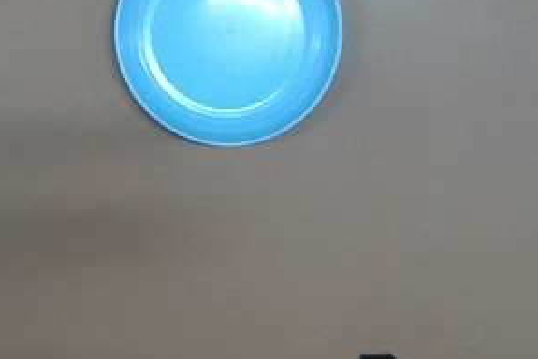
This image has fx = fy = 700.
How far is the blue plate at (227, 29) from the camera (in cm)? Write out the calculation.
Real size: about 19.8 cm
Edge pixels: (115, 32), (341, 32)
Size in pixels = 341 - 115 = 226 px
Distance from the camera = focal length * real size / size in pixels = 700 * 19.8 / 226 = 61.3 cm
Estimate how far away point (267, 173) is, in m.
0.646
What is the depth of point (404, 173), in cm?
64.4
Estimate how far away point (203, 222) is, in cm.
65.3
